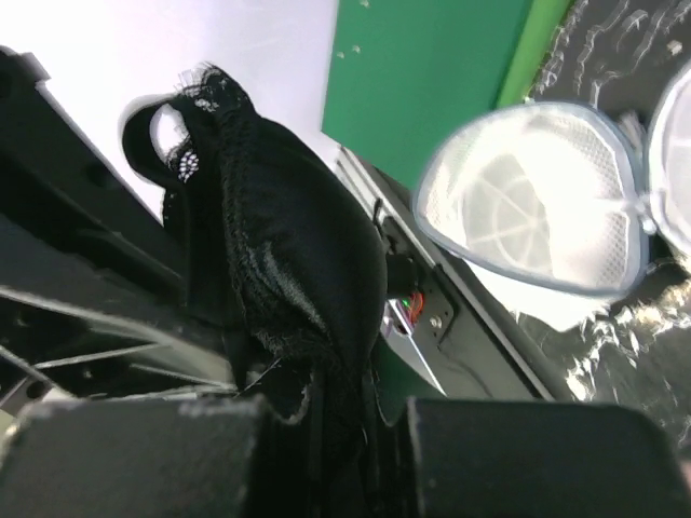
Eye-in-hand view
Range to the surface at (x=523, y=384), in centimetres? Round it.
I'd estimate 43 cm.
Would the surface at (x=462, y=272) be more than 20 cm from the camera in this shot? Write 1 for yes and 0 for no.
1
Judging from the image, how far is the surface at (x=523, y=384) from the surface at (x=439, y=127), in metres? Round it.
I get 0.29 m.
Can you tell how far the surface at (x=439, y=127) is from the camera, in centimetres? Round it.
I'd estimate 48 cm.
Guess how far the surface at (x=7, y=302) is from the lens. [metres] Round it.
I'd say 0.12 m.
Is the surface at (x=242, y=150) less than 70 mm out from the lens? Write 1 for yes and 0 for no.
0
